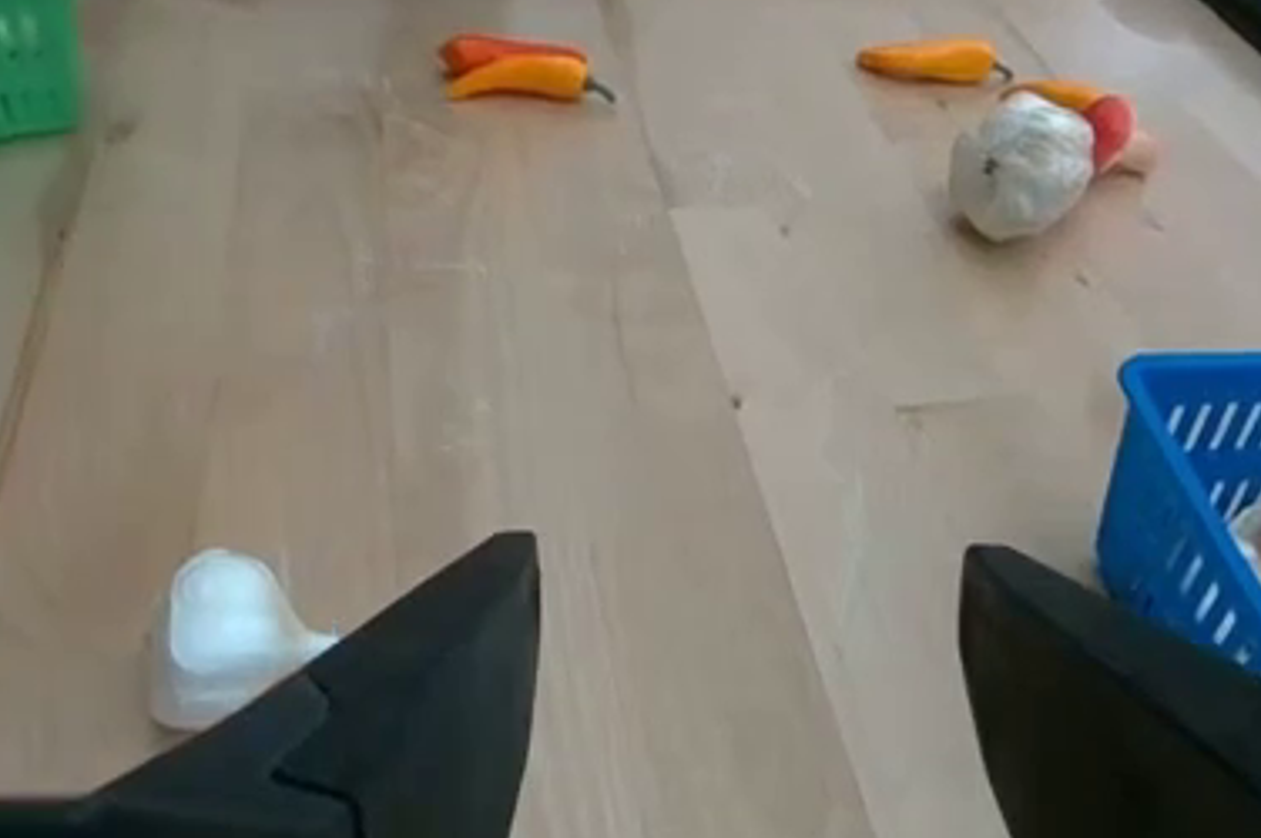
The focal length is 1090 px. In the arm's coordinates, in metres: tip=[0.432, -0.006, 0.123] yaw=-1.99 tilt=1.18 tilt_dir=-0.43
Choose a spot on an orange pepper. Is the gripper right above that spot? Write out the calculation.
Orange pepper: pixel (544, 75)
Where the gripper would land: below the picture
Gap right in the picture: about -0.052 m
Gap up in the picture: about 0.308 m
Picture right, in the arm's axes = (cos(yaw), sin(yaw)) = (cos(-1.99), sin(-1.99)) = (-0.407, -0.913)
Picture up, in the arm's axes = (-sin(yaw), cos(yaw)) = (0.913, -0.407)
Move = gap right * picture right + gap up * picture up = -0.052 * (-0.407, -0.913) + 0.308 * (0.913, -0.407) = (0.302, -0.078) m
Target = tip + move = (0.432, -0.006) + (0.302, -0.078) = (0.734, -0.084) m
Length of the move = sqrt(0.302^2 + (-0.078)^2) = 0.312 m
Lined up (within 0.02 m)? 0.312 >= 0.02, so no
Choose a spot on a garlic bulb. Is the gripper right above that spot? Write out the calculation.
Garlic bulb: pixel (1024, 159)
Where the gripper would land: below the picture
Gap right in the picture: about 0.108 m
Gap up in the picture: about 0.240 m
Picture right, in the arm's axes = (cos(yaw), sin(yaw)) = (cos(-1.99), sin(-1.99)) = (-0.407, -0.913)
Picture up, in the arm's axes = (-sin(yaw), cos(yaw)) = (0.913, -0.407)
Move = gap right * picture right + gap up * picture up = 0.108 * (-0.407, -0.913) + 0.240 * (0.913, -0.407) = (0.175, -0.196) m
Target = tip + move = (0.432, -0.006) + (0.175, -0.196) = (0.607, -0.202) m
Length of the move = sqrt(0.175^2 + (-0.196)^2) = 0.263 m
Lined up (within 0.02 m)? 0.263 >= 0.02, so no
